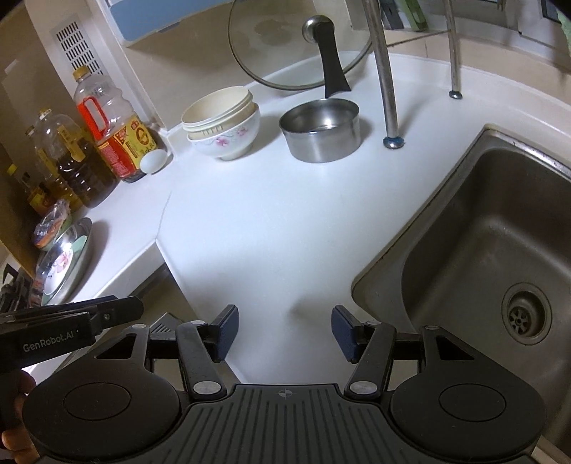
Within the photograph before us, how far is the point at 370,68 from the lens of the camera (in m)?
0.51

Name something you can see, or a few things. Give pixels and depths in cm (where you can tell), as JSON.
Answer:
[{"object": "whole sink", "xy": [500, 228], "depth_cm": 38.0}, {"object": "vent grille", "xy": [77, 46]}]

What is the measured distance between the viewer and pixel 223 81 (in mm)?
479

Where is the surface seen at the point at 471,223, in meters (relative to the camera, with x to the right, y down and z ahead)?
(0.332, -0.043, 0.390)

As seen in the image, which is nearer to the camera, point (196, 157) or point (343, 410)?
point (343, 410)

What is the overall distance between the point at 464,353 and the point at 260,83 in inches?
22.39

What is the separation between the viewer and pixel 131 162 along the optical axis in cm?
47.7

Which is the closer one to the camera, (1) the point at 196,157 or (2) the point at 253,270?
(2) the point at 253,270

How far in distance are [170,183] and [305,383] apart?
15.81 inches

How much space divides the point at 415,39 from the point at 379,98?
0.18 m

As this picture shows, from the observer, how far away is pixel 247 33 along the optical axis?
43.9cm

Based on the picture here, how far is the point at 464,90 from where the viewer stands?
36.8 centimetres

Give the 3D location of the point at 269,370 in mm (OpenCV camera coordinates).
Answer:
(-11, 95, 194)

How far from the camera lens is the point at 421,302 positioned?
14.23 inches

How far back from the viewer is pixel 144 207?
0.42 meters

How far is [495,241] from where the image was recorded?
0.38 metres

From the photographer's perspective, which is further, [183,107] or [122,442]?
[183,107]

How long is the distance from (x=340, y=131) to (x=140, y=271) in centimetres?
33.2
